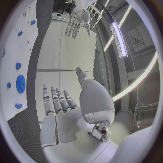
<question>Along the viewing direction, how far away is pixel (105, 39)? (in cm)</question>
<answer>185.2 cm</answer>
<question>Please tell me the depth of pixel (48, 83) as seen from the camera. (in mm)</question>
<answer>601 mm</answer>
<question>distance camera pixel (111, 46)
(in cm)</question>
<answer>172.4 cm</answer>
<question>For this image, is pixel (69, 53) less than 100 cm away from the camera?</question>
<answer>yes</answer>
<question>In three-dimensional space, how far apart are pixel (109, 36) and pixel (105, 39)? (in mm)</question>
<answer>256 mm</answer>
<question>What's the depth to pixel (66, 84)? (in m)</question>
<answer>0.706 m</answer>
